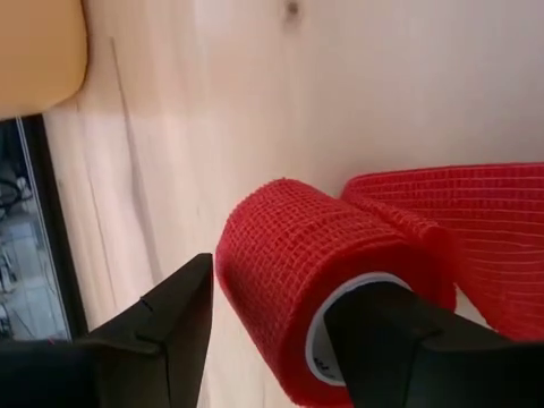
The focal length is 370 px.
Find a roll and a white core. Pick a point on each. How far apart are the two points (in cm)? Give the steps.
Roll: pixel (321, 272), depth: about 7.5 cm
White core: pixel (322, 347), depth: about 8.1 cm
Difference in the image plane: about 1.8 cm
Depth difference = 8.1 - 7.5 = 0.6 cm
Distance = sqrt(difference in the image plane^2 + depth difference^2) = sqrt(1.8^2 + 0.6^2) = 1.9 cm
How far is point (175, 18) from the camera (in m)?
0.172
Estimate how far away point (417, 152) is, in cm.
10.5
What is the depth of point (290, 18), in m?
0.126
